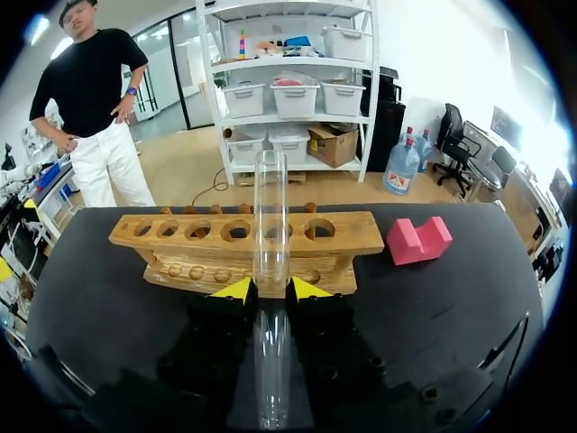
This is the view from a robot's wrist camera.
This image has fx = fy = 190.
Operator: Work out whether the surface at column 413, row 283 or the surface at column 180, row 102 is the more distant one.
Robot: the surface at column 180, row 102
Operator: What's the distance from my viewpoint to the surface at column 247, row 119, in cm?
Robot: 121 cm
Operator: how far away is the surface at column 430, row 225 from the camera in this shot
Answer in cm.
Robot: 18 cm
